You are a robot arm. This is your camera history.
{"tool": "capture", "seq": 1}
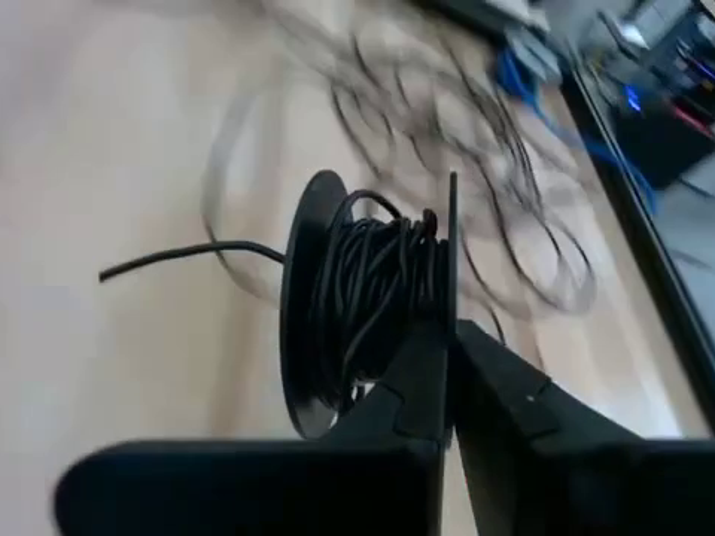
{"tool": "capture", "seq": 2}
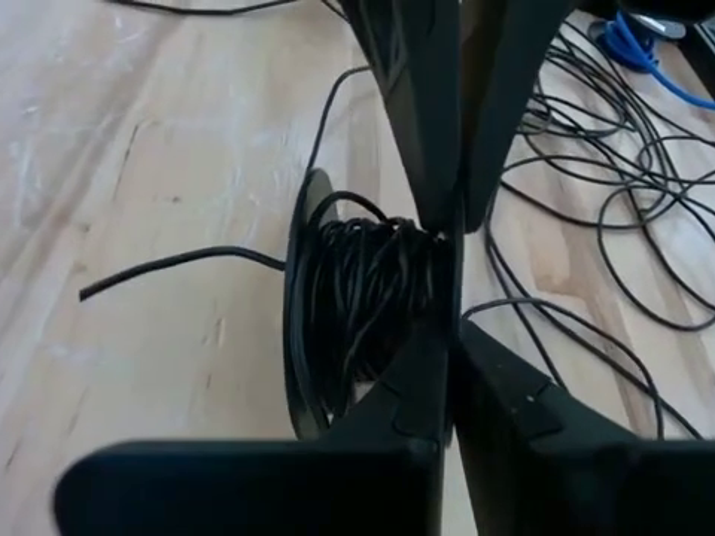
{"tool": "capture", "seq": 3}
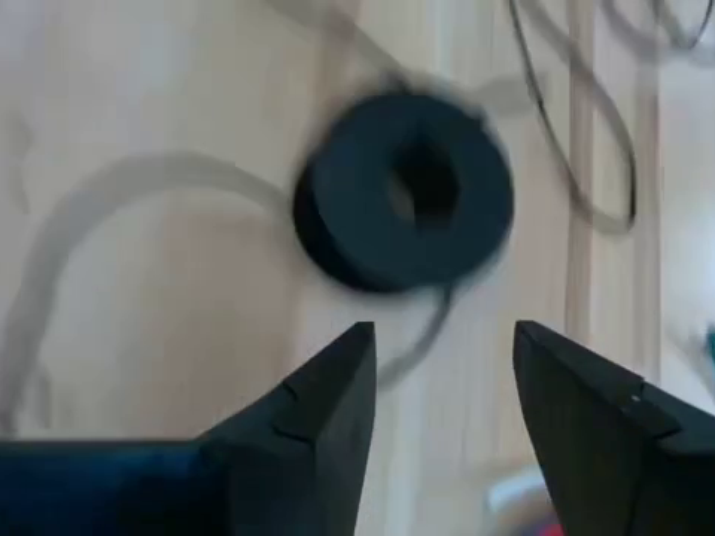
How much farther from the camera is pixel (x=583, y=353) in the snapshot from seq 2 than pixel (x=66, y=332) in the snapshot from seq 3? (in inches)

1.9 in.

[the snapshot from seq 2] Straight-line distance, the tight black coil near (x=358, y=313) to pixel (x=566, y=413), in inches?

2.2 in.

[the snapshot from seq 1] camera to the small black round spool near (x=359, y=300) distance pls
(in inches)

4.4 in.

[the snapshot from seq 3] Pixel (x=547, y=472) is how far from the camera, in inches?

3.3 in.

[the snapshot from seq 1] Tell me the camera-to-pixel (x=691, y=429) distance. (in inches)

11.5 in.

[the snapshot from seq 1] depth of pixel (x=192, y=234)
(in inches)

8.4 in.

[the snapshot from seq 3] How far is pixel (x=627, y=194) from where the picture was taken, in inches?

8.9 in.

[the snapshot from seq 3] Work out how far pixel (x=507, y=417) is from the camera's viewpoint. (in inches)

7.3 in.

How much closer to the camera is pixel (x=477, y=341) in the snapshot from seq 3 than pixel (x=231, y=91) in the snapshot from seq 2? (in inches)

1.7 in.

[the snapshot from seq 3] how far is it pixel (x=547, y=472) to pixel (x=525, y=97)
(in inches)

7.1 in.

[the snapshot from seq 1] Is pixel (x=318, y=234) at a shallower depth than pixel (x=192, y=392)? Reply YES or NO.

YES.

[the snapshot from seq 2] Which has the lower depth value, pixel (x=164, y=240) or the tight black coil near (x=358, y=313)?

The tight black coil near (x=358, y=313).

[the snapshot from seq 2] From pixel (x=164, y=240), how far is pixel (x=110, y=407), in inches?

2.4 in.

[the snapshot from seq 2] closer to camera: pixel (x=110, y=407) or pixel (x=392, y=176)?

Pixel (x=110, y=407).

